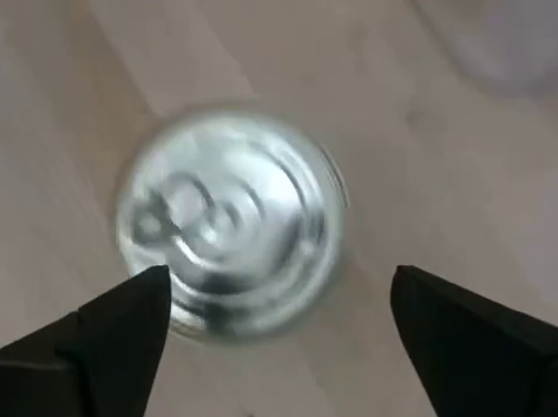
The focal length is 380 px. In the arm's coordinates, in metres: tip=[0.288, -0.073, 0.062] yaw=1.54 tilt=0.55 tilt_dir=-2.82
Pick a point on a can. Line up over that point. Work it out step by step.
Can: pixel (231, 224)
Spot straight below the gripper: (295, 278)
Offset right in the image ≈ -0.028 m
Offset up in the image ≈ 0.024 m
Image right, in the arm's axes = (cos(yaw), sin(yaw)) = (cos(1.54), sin(1.54)) = (0.031, 1.000)
Image up, in the arm's axes = (-sin(yaw), cos(yaw)) = (-1.000, 0.031)
Move = offset right · image right + offset up · image up = -0.028 · (0.031, 1.000) + 0.024 · (-1.000, 0.031) = (-0.025, -0.027) m
New position = tip + move = (0.288, -0.073) + (-0.025, -0.027) = (0.263, -0.100) m
Distance to move = √((-0.025)² + (-0.027)²) = 0.037 m
Already lined up (within 0.02 m)? 0.037 ≥ 0.02, so no
